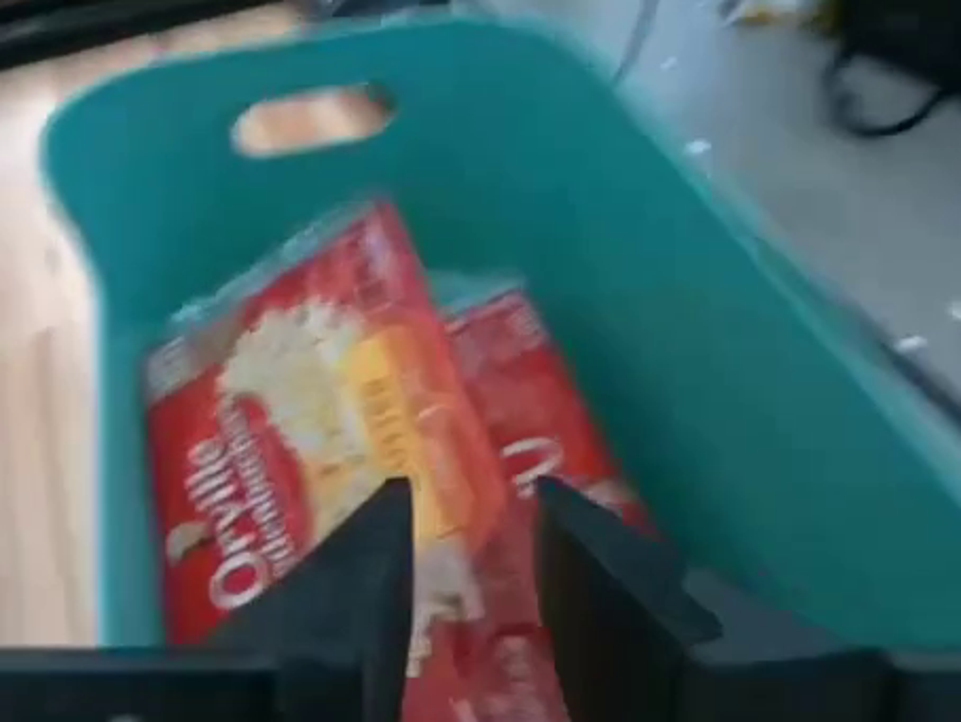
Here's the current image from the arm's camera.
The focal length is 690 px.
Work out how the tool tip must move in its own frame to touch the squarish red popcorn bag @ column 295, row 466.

45 millimetres left / 33 millimetres down / 75 millimetres forward

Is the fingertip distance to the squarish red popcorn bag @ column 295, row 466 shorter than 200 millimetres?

yes

